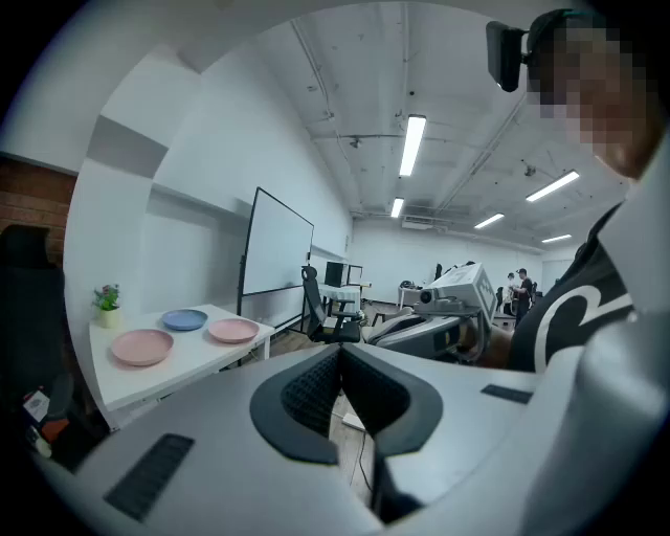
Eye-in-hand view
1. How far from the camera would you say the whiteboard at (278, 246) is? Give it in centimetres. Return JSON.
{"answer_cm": 156.7}
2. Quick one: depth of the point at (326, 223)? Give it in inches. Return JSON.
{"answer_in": 127.6}
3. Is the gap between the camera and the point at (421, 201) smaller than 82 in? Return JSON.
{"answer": false}
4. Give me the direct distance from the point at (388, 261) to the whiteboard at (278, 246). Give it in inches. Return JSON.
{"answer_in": 172.3}
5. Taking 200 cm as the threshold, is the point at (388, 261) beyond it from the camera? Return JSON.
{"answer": true}
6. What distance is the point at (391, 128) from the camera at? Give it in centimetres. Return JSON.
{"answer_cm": 176.9}
